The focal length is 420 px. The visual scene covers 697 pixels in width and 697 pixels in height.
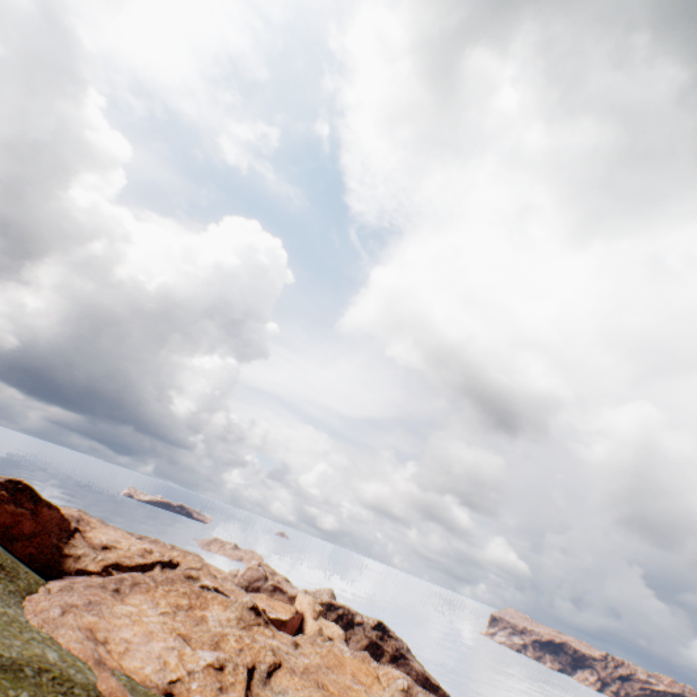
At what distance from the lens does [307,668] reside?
46.4m

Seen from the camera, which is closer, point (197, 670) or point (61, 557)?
point (197, 670)

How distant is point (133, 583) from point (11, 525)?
1602cm

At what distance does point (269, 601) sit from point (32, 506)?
45.1 m

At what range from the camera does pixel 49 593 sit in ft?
129

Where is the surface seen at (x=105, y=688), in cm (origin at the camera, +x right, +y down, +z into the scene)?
(-1555, 2194, 2691)

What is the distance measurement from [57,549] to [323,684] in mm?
39539

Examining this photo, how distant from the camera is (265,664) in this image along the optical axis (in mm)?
41076

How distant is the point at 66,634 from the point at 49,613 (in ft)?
10.5

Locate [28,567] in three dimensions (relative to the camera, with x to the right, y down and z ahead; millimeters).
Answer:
(-35808, 24754, 47744)

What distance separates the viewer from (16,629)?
28.6m

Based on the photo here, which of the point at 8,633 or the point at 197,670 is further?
the point at 197,670

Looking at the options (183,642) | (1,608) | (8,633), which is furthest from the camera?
(183,642)

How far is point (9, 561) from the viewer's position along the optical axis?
41.9 metres

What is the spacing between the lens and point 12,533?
2037 inches

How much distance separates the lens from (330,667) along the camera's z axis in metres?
48.5

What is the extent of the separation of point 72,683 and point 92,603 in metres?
17.9

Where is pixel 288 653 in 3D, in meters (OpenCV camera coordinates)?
(-7.00, 35.94, 48.52)

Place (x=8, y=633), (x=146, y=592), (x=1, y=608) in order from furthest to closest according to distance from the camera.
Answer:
(x=146, y=592), (x=1, y=608), (x=8, y=633)

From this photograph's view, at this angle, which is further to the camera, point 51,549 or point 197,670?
point 51,549

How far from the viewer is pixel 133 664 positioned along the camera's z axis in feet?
110

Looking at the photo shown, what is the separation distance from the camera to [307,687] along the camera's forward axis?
3938 cm

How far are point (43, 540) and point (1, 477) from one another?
980 cm
